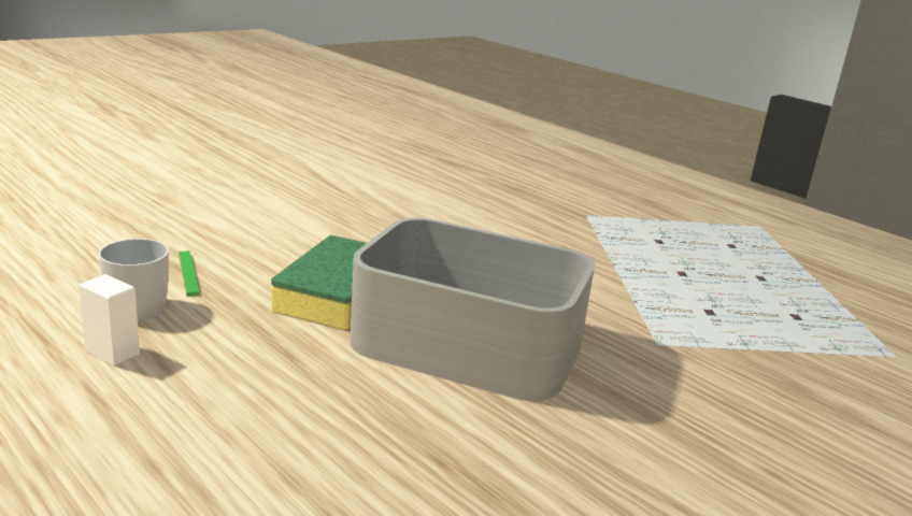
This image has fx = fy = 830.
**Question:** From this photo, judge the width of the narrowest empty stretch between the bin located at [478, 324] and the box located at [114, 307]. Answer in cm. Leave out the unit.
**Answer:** 15.3

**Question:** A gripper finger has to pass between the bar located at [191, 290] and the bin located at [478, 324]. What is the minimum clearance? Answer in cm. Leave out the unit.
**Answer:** 14.2

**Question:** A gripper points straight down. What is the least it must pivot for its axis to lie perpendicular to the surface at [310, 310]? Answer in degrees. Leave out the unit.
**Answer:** 90

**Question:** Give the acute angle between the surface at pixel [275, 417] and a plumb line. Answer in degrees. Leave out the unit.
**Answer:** 90

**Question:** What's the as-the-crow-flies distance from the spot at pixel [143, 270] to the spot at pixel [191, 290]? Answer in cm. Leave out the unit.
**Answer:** 7.0

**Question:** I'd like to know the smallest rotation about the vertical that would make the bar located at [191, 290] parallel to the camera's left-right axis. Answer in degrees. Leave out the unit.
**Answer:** 69

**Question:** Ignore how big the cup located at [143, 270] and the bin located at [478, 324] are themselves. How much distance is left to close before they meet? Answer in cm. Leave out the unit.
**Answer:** 14.8

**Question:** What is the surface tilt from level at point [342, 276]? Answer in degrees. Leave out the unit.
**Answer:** 0

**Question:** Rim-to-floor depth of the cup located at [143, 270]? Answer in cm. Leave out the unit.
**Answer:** 4.6

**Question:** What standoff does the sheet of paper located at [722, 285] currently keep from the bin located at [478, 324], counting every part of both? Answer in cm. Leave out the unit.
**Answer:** 6.6

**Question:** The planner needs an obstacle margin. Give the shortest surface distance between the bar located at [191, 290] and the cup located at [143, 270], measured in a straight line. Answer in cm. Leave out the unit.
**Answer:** 2.0

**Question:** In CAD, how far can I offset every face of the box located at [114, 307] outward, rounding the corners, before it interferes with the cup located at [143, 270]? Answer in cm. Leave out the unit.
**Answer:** 2.5

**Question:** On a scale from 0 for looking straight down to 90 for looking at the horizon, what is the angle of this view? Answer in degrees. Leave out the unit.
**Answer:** 66

